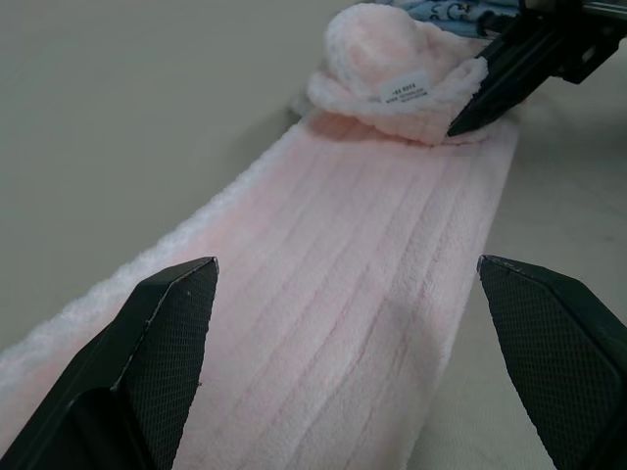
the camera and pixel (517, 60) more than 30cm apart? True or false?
false

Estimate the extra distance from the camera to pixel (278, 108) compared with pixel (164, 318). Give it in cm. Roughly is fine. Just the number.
19

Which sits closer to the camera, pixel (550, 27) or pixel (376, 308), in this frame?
pixel (376, 308)

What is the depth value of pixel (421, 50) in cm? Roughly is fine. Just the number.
22

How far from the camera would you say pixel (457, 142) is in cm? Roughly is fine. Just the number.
21

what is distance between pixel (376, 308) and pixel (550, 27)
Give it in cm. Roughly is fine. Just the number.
17

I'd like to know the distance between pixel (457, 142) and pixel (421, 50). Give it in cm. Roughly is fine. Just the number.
6

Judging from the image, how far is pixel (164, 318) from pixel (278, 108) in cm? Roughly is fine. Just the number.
22

